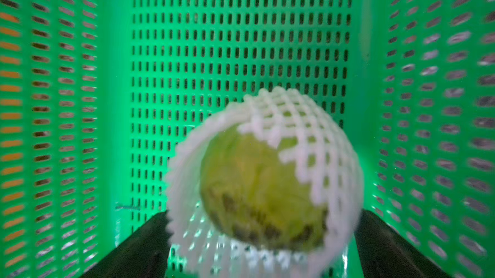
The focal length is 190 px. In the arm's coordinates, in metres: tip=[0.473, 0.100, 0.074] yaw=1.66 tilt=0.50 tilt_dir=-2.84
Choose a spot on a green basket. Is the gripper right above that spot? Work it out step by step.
Green basket: pixel (236, 30)
Spot straight below the gripper: (268, 189)
Error right in the image ≈ -0.024 m
Error up in the image ≈ 0.110 m
Image right, in the arm's axes = (cos(yaw), sin(yaw)) = (cos(1.66), sin(1.66)) = (-0.089, 0.996)
Image up, in the arm's axes = (-sin(yaw), cos(yaw)) = (-0.996, -0.089)
Move = error right × image right + error up × image up = -0.024 × (-0.089, 0.996) + 0.110 × (-0.996, -0.089) = (-0.107, -0.034) m
New position = tip + move = (0.473, 0.100) + (-0.107, -0.034) = (0.366, 0.066) m
Length of the move = √((-0.107)² + (-0.034)²) = 0.112 m
Lined up (within 0.02 m)? 0.112 ≥ 0.02, so no
